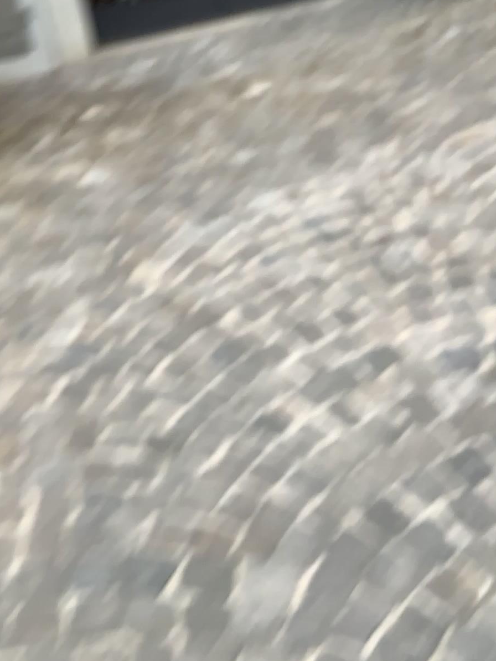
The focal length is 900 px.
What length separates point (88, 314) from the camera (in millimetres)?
2636

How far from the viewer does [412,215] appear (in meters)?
2.86

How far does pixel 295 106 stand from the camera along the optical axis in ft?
13.0

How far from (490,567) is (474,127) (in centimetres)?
215

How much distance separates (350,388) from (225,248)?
2.79ft

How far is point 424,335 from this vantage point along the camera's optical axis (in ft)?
7.58

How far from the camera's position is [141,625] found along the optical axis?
5.55 ft

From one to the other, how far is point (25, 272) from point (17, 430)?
33.1 inches

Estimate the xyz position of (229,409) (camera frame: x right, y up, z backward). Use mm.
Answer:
(-45, -191, -2196)

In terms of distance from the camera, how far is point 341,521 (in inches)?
72.5

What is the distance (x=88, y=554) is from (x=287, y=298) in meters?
1.00

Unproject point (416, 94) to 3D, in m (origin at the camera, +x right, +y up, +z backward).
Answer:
(0.74, 1.03, -3.84)

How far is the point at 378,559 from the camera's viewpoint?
1.74 m

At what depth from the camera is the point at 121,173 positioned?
3.55 meters

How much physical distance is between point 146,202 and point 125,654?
1.94 meters

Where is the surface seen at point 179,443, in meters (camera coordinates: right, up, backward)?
(-0.16, -0.26, -2.12)

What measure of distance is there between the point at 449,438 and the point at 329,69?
285 cm

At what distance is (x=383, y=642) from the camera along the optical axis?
1.58 meters
